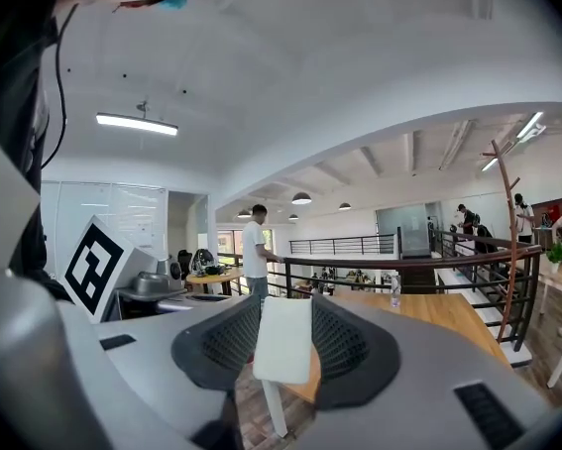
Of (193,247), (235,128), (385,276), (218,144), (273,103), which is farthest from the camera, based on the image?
(385,276)

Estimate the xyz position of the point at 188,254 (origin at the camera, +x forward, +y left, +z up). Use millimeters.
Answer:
(3720, 2515, -792)

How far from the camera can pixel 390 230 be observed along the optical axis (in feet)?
18.576

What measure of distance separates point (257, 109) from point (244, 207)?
4311 millimetres

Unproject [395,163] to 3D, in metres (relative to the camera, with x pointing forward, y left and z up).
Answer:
(4.325, -4.099, 2.240)

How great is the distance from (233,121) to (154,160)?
5.865ft

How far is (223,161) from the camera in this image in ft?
10.396

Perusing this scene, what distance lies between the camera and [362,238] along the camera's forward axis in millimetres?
6042

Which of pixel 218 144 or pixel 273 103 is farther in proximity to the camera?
pixel 218 144

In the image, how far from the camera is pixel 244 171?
8.265ft

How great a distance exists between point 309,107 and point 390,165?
15.613 feet

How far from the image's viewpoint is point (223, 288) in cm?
204.0

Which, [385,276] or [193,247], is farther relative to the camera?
[385,276]

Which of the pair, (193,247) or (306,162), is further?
(193,247)

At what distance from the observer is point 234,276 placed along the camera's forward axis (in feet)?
6.584

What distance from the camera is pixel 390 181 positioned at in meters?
5.180

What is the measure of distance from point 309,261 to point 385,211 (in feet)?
19.893

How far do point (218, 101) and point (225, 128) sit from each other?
0.702 meters

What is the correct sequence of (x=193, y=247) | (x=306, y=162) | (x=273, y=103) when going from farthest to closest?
1. (x=193, y=247)
2. (x=273, y=103)
3. (x=306, y=162)

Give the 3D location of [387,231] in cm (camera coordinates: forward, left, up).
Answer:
(573.8, -465.9, -28.4)

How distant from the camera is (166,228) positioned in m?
2.485

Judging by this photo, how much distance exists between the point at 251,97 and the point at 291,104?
0.842 m

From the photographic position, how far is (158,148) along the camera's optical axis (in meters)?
2.457
